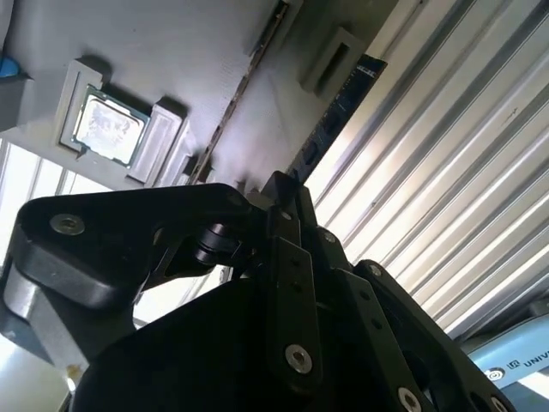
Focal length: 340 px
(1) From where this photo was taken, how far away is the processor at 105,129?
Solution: I'd estimate 19.6 centimeters.
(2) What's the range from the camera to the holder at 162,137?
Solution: 20.1 centimeters, roughly.
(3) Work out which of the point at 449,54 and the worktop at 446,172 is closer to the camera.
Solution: the point at 449,54
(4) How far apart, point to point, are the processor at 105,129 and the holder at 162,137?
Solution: approx 3.2 centimeters
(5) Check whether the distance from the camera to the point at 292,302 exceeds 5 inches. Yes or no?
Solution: No
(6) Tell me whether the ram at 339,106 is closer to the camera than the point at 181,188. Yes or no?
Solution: No
